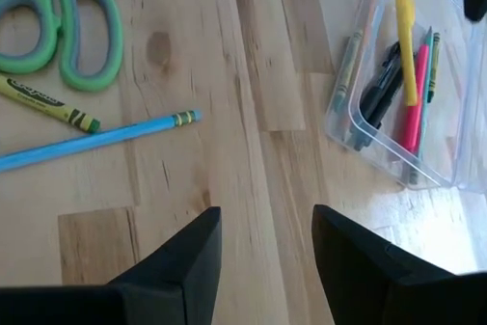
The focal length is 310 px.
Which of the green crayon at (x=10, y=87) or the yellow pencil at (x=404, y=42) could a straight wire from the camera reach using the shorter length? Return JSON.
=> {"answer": "the green crayon"}
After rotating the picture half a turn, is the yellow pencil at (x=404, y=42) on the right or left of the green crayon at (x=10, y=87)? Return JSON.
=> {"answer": "left"}
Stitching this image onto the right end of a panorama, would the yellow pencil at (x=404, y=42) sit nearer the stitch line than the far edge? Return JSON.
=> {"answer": "no"}
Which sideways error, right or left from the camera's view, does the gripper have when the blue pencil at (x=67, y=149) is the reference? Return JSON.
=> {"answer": "right"}
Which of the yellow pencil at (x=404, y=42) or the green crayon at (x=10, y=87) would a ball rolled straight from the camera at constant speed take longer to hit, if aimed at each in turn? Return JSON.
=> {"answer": "the yellow pencil"}
